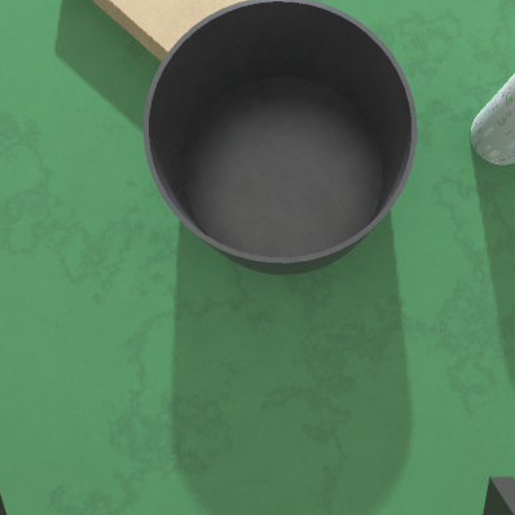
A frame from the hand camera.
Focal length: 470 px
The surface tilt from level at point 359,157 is 0°.
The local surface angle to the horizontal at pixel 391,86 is 90°.
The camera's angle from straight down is 9°.
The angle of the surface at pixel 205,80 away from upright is 1°.
